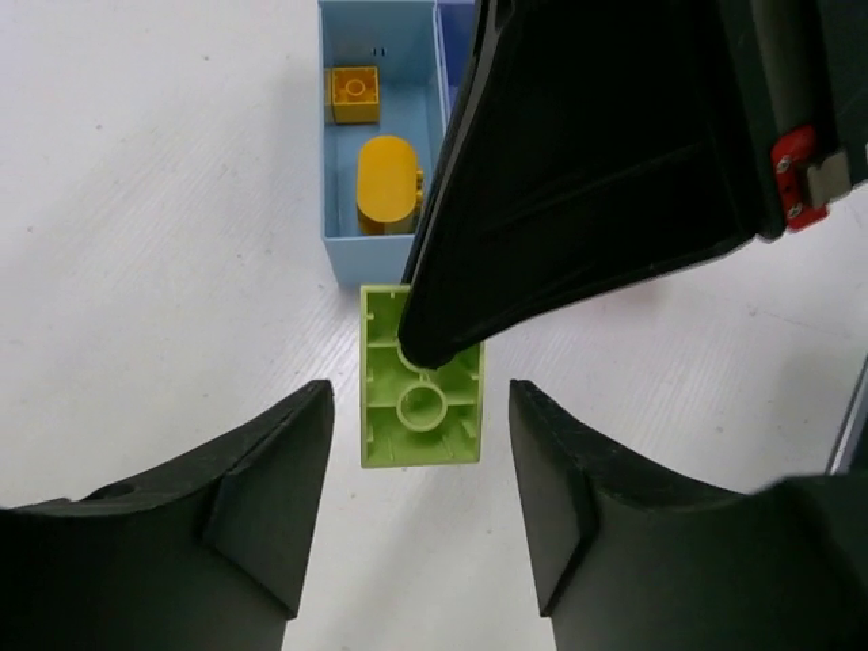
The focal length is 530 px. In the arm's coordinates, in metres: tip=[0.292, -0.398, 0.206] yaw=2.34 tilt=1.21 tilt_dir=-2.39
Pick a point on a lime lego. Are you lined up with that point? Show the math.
Lime lego: pixel (423, 423)
Spot straight below the gripper: (417, 391)
Offset right in the image ~ 0.003 m
Offset up in the image ~ -0.008 m
Image right, in the arm's axes = (cos(yaw), sin(yaw)) = (cos(2.34), sin(2.34)) = (-0.696, 0.718)
Image up, in the arm's axes = (-sin(yaw), cos(yaw)) = (-0.718, -0.696)
Move = offset right * image right + offset up * image up = 0.003 * (-0.696, 0.718) + (-0.008) * (-0.718, -0.696) = (0.004, 0.008) m
Goal = tip + move = (0.292, -0.398) + (0.004, 0.008) = (0.296, -0.390) m
Distance to move = sqrt(0.004**2 + 0.008**2) = 0.009 m
Lined up (within 0.02 m)? 0.009 < 0.02, so yes
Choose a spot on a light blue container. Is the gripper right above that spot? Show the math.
Light blue container: pixel (330, 163)
Spot straight below the gripper: (417, 391)
Offset right in the image ~ -0.052 m
Offset up in the image ~ 0.172 m
Image right, in the arm's axes = (cos(yaw), sin(yaw)) = (cos(2.34), sin(2.34)) = (-0.696, 0.718)
Image up, in the arm's axes = (-sin(yaw), cos(yaw)) = (-0.718, -0.696)
Move = offset right * image right + offset up * image up = -0.052 * (-0.696, 0.718) + 0.172 * (-0.718, -0.696) = (-0.087, -0.157) m
Goal = tip + move = (0.292, -0.398) + (-0.087, -0.157) = (0.205, -0.555) m
Distance to move = sqrt((-0.087)**2 + (-0.157)**2) = 0.179 m
Lined up (within 0.02 m)? 0.179 >= 0.02, so no
